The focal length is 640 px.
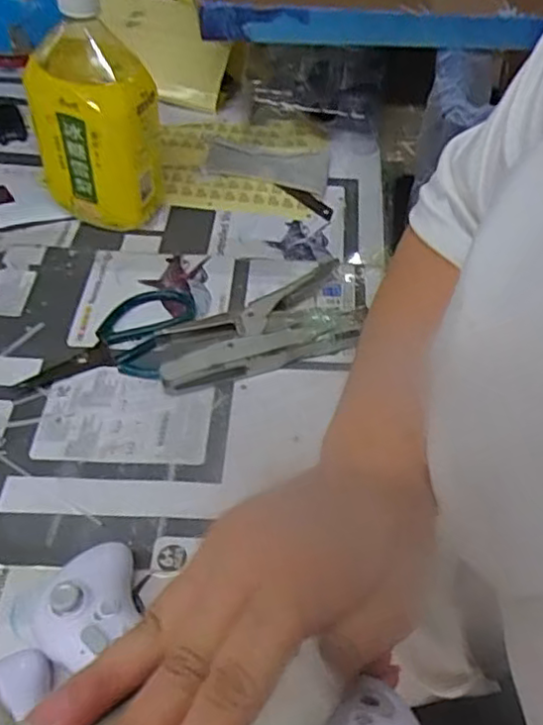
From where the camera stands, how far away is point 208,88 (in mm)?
772

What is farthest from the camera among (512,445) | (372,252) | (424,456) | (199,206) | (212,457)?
(199,206)

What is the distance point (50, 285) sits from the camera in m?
0.610

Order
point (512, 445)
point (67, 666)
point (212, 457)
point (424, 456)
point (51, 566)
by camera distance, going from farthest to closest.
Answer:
point (212, 457) > point (51, 566) > point (67, 666) > point (424, 456) > point (512, 445)

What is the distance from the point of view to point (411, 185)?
2.352ft

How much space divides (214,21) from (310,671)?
62.4cm

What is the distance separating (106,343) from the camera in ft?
1.834

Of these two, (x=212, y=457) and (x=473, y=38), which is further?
(x=473, y=38)

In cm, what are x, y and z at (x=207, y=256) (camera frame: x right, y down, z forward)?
(-5.8, -10.0, 62.5)

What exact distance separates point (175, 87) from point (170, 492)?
511mm

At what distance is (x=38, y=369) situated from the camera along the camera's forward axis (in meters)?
0.541

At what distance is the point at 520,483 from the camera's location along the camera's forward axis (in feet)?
0.596

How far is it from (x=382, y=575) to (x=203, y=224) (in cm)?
53.1

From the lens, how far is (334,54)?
0.675 m

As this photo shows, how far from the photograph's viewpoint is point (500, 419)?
18.7 cm

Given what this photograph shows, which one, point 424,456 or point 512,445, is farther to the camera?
point 424,456

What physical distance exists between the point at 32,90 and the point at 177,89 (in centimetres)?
24.5

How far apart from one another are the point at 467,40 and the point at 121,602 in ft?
2.078

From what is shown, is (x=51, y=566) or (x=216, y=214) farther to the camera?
(x=216, y=214)

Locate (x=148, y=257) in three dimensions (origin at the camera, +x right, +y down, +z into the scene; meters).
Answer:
(-0.115, -0.099, 0.632)

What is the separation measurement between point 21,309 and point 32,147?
24.2 centimetres

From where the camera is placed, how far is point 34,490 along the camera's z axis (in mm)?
474

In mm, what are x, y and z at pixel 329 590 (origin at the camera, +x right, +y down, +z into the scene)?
(17, 64, 174)
